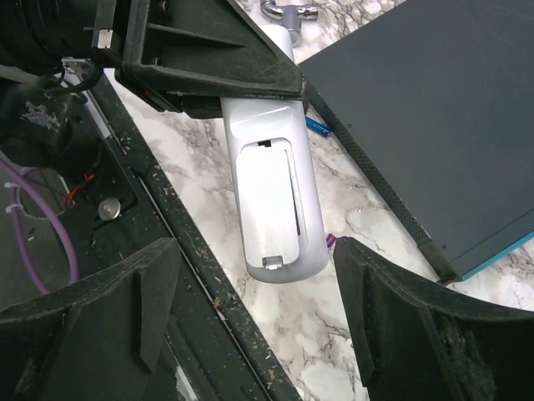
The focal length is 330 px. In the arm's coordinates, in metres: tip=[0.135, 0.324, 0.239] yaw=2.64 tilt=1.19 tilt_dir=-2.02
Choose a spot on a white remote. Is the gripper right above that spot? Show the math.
White remote: at (271, 193)
Going straight down, the gripper lands at: (259, 249)
Error right in the image: about 0.007 m
Error up in the image: about 0.028 m
Image right, in the arm's axes = (cos(yaw), sin(yaw)) = (cos(2.64), sin(2.64)) = (-0.877, 0.481)
Image up, in the arm's axes = (-sin(yaw), cos(yaw)) = (-0.481, -0.877)
Move = error right * image right + error up * image up = 0.007 * (-0.877, 0.481) + 0.028 * (-0.481, -0.877) = (-0.020, -0.021) m
Target = tip + move = (0.135, 0.324) + (-0.020, -0.021) = (0.115, 0.303) m
Distance to move = sqrt((-0.020)^2 + (-0.021)^2) = 0.029 m
Lined up (within 0.02 m)? 0.029 >= 0.02, so no
